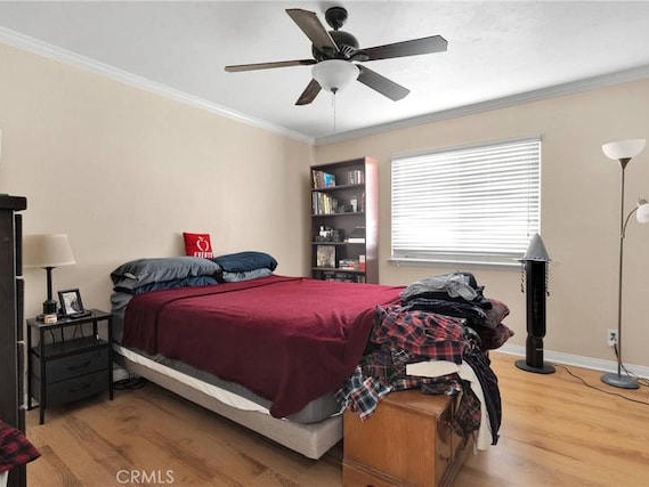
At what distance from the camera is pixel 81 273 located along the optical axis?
8.70ft

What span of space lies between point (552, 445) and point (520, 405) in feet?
1.58

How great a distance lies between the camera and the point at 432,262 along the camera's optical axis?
394cm

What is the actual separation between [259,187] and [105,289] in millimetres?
1987

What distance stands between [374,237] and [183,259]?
2247mm

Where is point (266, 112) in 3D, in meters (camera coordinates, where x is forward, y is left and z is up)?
(3.84, 0.64, 1.44)

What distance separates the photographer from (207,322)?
2.00 metres

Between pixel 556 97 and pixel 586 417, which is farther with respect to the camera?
pixel 556 97

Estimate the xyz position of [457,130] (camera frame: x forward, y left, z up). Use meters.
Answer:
(3.79, -1.43, 1.21)

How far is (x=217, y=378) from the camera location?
1920 millimetres

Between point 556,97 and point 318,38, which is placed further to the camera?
point 556,97

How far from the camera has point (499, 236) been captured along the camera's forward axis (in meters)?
3.56

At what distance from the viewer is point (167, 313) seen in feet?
7.36

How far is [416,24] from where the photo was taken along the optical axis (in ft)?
7.46

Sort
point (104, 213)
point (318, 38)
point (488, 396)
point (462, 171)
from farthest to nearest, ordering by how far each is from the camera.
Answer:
point (462, 171) → point (104, 213) → point (318, 38) → point (488, 396)

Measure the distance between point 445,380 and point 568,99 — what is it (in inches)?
120

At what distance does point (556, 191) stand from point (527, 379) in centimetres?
170

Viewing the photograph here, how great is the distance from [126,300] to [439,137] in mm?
3460

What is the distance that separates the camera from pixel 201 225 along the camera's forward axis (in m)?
3.53

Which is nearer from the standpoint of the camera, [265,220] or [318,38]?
[318,38]

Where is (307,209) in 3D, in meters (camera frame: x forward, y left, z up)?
(4.86, 0.24, 0.48)

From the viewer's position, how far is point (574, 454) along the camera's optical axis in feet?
6.06

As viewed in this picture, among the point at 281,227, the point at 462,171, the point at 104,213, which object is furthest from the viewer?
the point at 281,227
